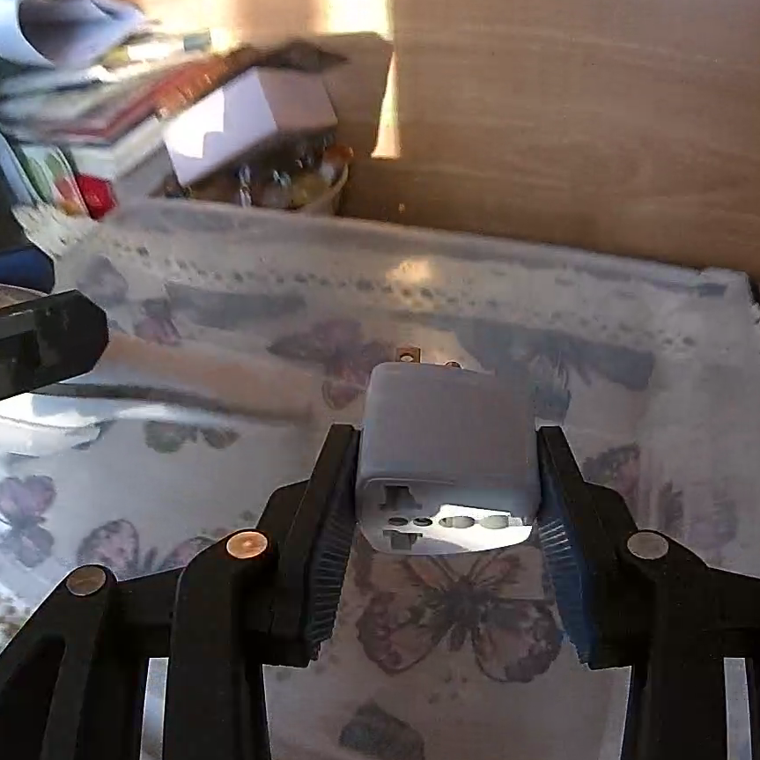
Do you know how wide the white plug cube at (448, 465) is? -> 3.3 cm.
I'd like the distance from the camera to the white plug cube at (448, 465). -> 9.4 cm.
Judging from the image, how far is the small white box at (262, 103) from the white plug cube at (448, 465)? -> 20.8 cm.
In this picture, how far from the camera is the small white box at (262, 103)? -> 23.5 cm.
